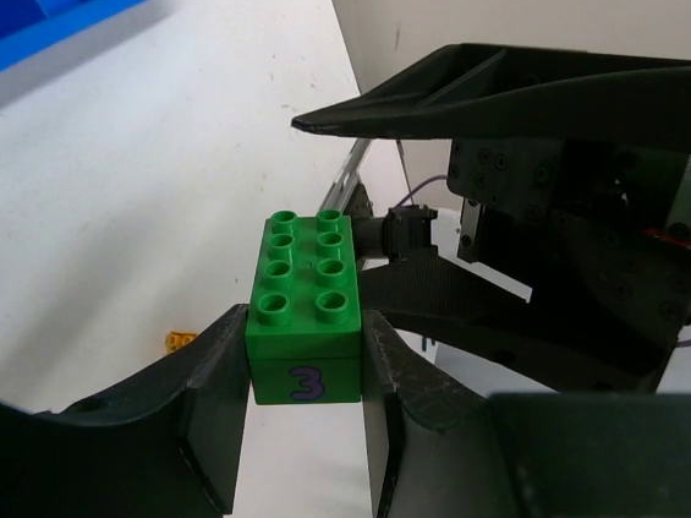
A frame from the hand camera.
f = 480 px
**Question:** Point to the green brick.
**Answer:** (306, 287)

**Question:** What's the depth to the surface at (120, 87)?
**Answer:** I'd estimate 35.7 cm.

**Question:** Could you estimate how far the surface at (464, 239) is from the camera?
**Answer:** It's 22.6 cm away.

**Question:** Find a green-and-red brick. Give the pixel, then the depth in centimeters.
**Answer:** I can't spot any green-and-red brick.

